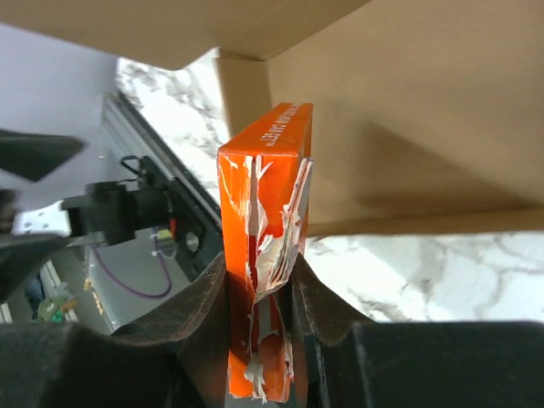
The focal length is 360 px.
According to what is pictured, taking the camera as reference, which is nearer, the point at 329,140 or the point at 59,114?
the point at 329,140

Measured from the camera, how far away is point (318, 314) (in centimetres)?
8.0

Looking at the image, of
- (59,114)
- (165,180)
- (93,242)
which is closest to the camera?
(93,242)

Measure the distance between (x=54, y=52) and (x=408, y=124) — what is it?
0.607 metres

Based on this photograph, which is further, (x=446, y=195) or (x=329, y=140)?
(x=329, y=140)

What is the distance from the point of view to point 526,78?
0.732 feet

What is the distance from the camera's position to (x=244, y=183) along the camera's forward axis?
10.8 cm

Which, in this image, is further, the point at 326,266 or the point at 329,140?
the point at 326,266

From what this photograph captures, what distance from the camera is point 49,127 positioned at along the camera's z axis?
26.83 inches

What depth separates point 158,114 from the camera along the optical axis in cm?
56.9

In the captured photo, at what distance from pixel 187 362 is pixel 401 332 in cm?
4.8

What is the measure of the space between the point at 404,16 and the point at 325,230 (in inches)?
7.51

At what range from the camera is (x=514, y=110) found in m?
0.230

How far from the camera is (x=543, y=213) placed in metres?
0.219

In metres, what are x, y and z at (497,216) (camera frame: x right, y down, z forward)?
(0.151, 0.009, 0.235)

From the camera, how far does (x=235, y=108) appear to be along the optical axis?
35.3 centimetres

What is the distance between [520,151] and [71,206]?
50.4cm

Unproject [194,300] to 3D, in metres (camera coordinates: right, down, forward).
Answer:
(-0.020, 0.025, 0.091)

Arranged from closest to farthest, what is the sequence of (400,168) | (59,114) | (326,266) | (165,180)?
(400,168) → (326,266) → (165,180) → (59,114)

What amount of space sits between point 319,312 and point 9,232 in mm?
305

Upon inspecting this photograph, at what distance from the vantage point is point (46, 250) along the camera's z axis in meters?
0.238

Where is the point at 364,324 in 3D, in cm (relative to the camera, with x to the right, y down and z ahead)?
(0.9, 1.2, 3.4)

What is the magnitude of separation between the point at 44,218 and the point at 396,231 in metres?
0.462
